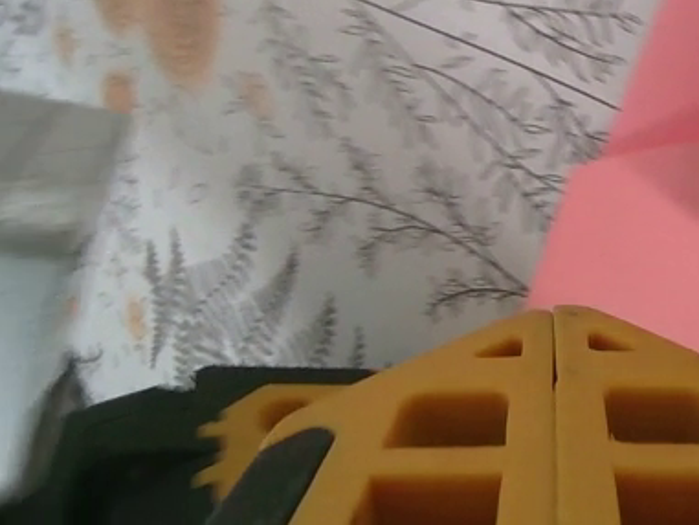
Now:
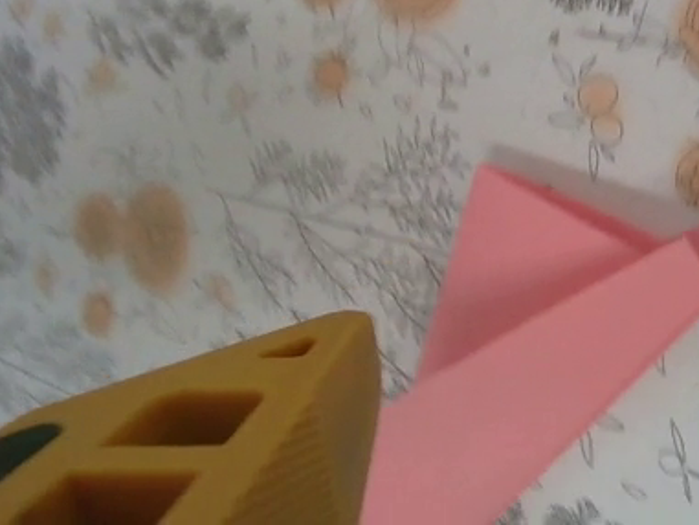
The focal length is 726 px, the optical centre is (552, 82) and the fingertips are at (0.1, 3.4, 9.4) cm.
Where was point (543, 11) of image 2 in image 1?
out of view
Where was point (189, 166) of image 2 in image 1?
out of view
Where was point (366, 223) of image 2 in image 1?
[465, 28]
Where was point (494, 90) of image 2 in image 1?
out of view
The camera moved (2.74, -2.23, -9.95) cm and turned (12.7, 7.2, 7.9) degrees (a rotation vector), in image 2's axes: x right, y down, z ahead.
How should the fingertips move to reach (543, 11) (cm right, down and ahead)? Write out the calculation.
Same point in image 1: out of view, so can't triangulate
Estimated depth ≈ 21.7 cm
Right of the camera = (x − centre x) × depth ÷ focal length = (543 − 552) × 21.7 ÷ 726 = -0.3 cm
Down from the camera = (y − centre y) × depth ÷ focal length = (11 − 82) × 21.7 ÷ 726 = -2.1 cm
Offset = (right, down, depth) − fingertips = (-0.3, -2.1, 21.7) − (0.1, 3.4, 9.4) = (-0.4, -5.5, 12.3) cm
Is that point where the fingertips would close? no
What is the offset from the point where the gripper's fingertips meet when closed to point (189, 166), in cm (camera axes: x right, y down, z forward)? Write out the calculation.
Same point in image 1: out of view, so can't triangulate
Estimated depth ≈ 29.2 cm
Right of the camera = (x − centre x) × depth ÷ focal length = (189 − 552) × 29.2 ÷ 726 = -14.6 cm
Down from the camera = (y − centre y) × depth ÷ focal length = (166 − 82) × 29.2 ÷ 726 = 3.4 cm
Offset = (right, down, depth) − fingertips = (-14.6, 3.4, 29.2) − (0.1, 3.4, 9.4) = (-14.7, 0.0, 19.8) cm
Is that point where the fingertips would close? no
